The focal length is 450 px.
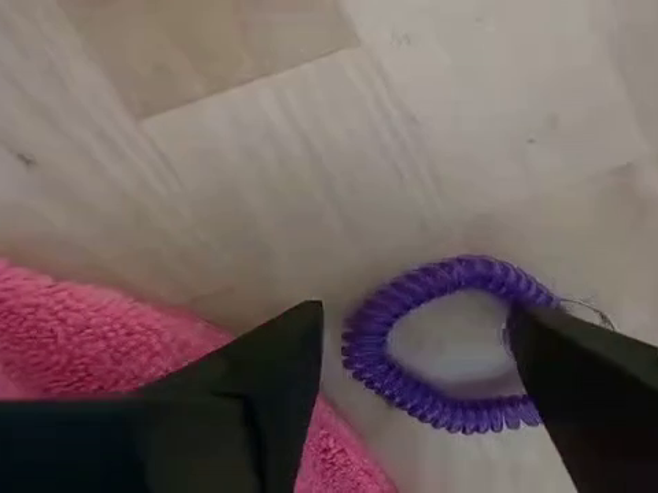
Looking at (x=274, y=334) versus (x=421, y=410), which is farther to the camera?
(x=421, y=410)

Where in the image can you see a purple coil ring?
[439, 341]

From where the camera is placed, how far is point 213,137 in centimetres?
10.7

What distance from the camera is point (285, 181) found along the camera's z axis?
0.107 metres

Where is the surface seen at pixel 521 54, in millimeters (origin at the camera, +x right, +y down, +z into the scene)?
(46, -46, 103)

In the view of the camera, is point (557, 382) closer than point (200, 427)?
No

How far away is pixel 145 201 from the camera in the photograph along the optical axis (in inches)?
4.29

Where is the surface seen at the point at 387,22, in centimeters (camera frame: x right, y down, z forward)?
(1.4, -5.3, 10.5)

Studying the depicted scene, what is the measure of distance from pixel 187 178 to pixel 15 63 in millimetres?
47

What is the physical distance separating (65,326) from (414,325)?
0.078 meters

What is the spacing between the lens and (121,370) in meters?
0.103

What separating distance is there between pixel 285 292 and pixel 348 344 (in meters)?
0.034

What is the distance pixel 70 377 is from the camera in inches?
4.11

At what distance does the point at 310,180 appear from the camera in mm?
107

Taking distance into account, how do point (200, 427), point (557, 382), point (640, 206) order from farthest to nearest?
point (640, 206)
point (557, 382)
point (200, 427)

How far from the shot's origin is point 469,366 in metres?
0.087

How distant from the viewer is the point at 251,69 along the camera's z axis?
106 millimetres

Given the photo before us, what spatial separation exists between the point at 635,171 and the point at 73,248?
0.439 feet
